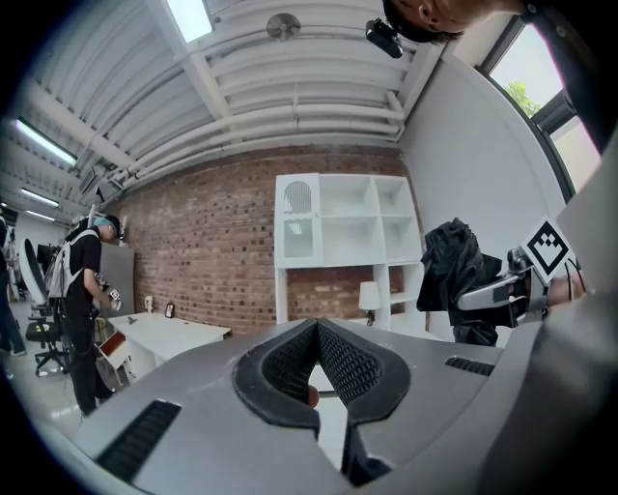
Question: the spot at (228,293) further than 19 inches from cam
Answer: Yes.

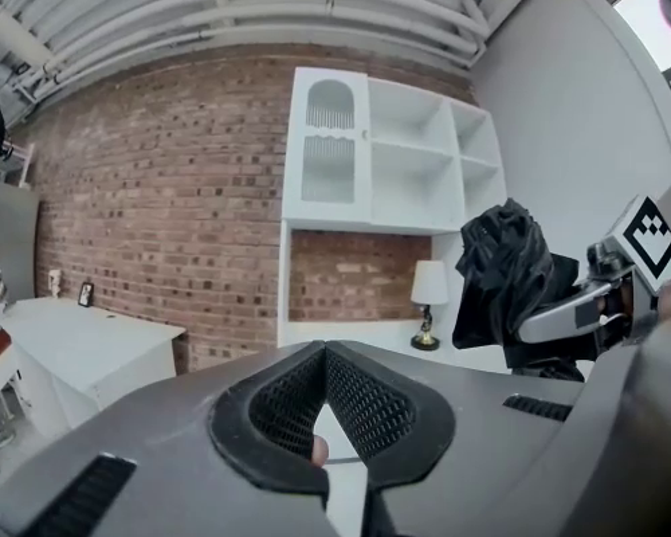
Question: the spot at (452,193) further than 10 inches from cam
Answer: Yes.

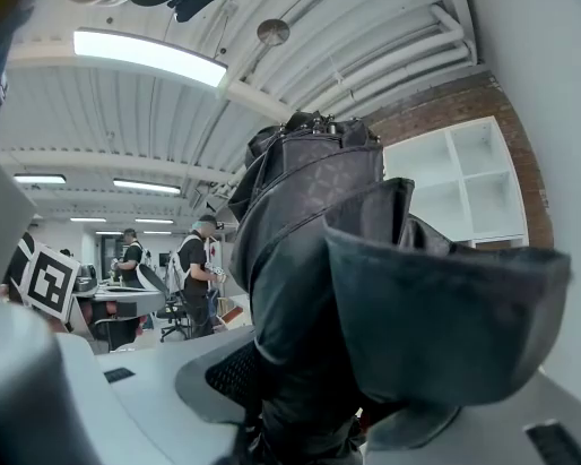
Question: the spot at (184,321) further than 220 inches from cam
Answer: No.

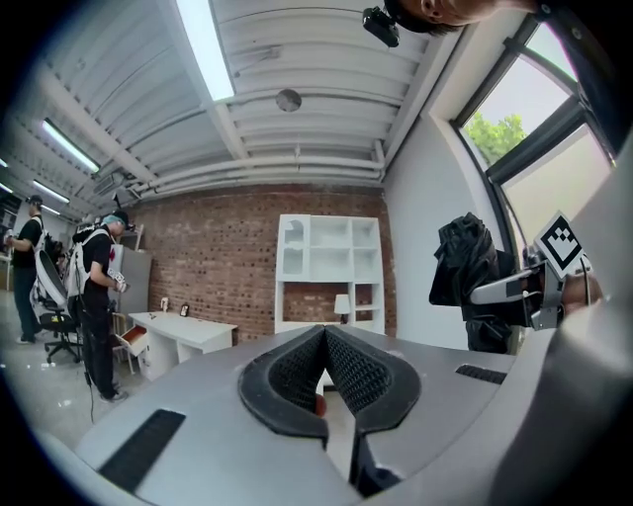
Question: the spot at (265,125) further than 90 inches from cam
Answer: No.

